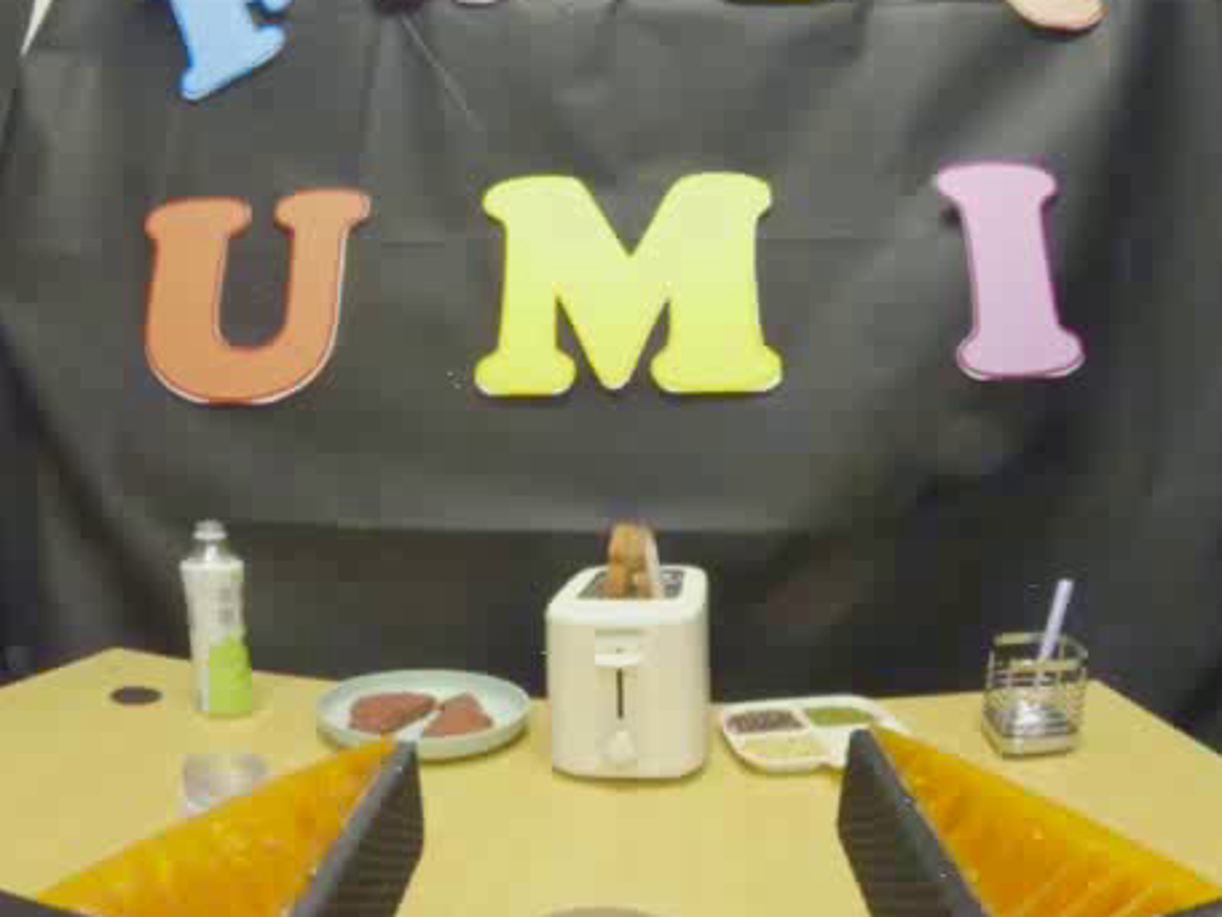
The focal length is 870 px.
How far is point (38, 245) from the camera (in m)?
0.975
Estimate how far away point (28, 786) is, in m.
0.473
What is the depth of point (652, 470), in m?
0.935
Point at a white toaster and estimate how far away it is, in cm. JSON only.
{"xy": [625, 639], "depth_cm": 62.8}
